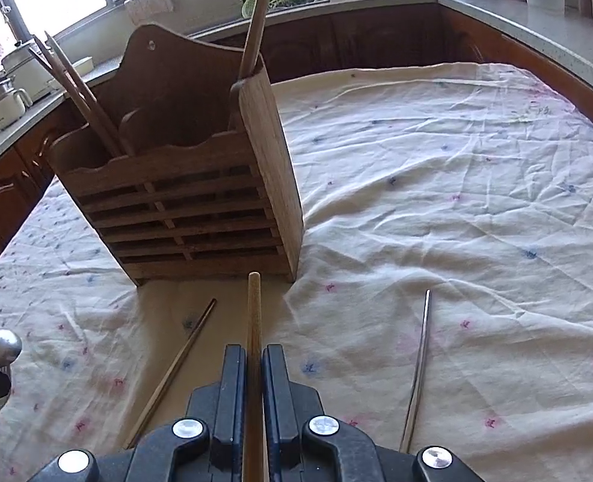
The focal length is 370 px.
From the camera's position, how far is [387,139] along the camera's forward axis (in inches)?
14.63

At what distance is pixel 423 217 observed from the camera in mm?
274

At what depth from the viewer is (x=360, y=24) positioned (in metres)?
1.023

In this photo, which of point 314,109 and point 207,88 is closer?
point 207,88

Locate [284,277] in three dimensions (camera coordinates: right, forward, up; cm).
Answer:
(-0.8, 26.1, -2.6)

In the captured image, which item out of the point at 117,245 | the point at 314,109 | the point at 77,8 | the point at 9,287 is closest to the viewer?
the point at 117,245

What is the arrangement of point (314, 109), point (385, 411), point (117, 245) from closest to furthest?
1. point (385, 411)
2. point (117, 245)
3. point (314, 109)

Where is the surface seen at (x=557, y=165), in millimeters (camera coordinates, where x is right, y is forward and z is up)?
(250, 282, 73)

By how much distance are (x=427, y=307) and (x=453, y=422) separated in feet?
0.245

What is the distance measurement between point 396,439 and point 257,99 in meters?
0.197

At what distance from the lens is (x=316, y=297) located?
0.243 meters

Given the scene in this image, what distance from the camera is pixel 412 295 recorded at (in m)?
0.226

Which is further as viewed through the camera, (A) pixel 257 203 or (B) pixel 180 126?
(B) pixel 180 126

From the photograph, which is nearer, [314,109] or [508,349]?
[508,349]

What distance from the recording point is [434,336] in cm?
20.1

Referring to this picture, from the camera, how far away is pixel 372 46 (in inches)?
42.11

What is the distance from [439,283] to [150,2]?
1826 millimetres

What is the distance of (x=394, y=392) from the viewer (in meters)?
0.182

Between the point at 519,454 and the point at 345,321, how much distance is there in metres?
0.132

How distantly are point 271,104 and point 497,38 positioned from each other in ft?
2.296

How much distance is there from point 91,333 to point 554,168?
431 millimetres

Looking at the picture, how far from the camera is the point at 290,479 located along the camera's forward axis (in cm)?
5.9

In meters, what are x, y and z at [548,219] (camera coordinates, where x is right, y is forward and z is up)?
(0.198, 0.241, 0.019)
